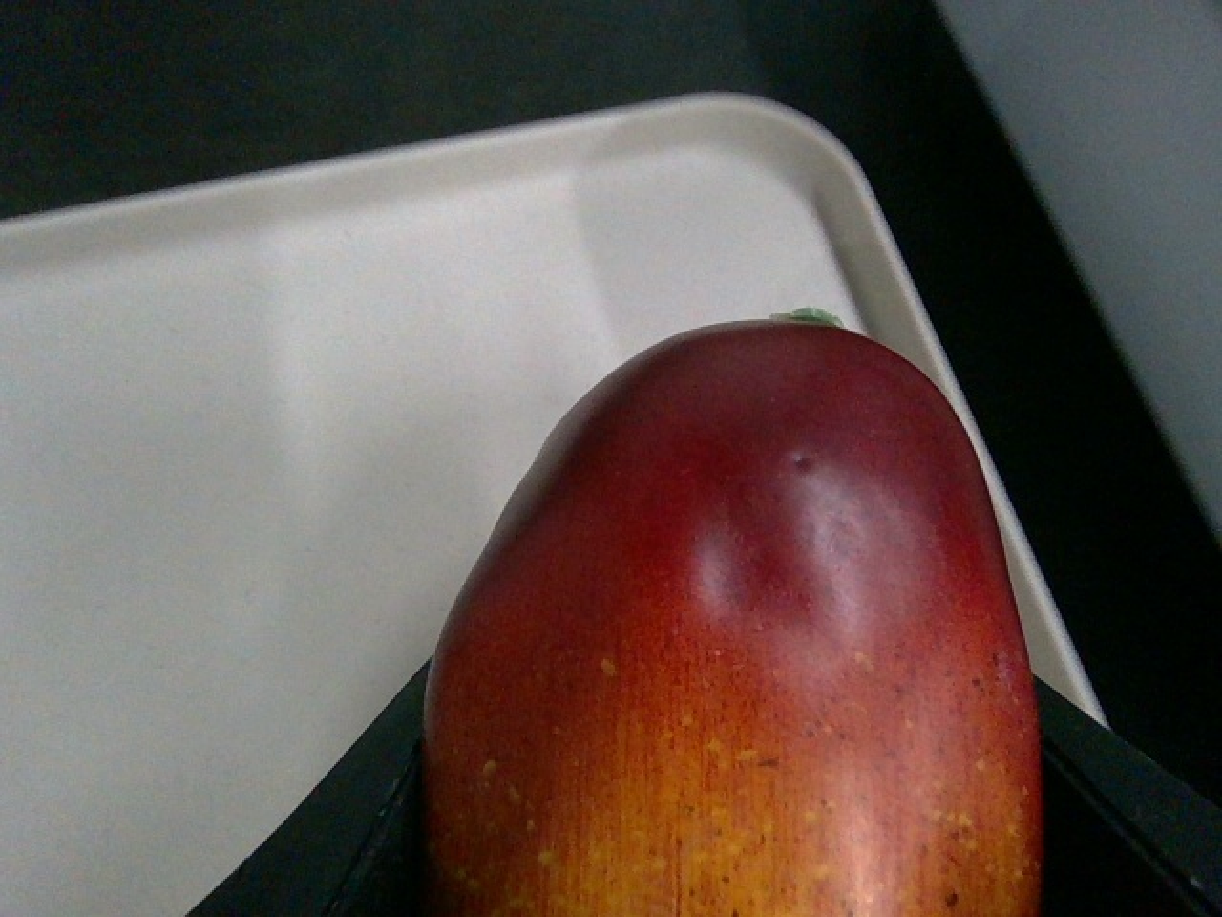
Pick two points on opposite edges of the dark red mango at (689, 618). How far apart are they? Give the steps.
Real size ≈ 5.5 cm
Endpoints: (449, 618), (1018, 618)
Size in pixels = 1018 - 449 = 569 px
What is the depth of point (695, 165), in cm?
19.0
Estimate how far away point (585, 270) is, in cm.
18.2
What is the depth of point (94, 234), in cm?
17.3
